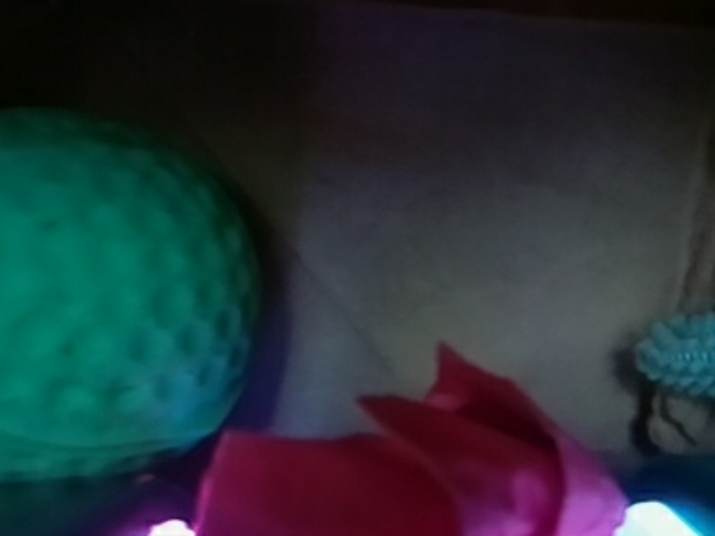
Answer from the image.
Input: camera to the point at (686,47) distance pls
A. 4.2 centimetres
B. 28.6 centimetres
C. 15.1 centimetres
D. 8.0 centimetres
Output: D
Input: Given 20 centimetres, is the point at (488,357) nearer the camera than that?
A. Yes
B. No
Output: A
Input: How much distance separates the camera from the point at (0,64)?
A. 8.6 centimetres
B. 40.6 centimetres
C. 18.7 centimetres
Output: A
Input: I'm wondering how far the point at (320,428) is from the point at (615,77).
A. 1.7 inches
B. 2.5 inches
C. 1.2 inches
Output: B
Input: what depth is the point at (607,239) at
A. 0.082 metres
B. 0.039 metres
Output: A
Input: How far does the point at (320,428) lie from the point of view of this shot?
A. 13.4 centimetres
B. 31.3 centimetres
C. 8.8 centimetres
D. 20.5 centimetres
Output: C
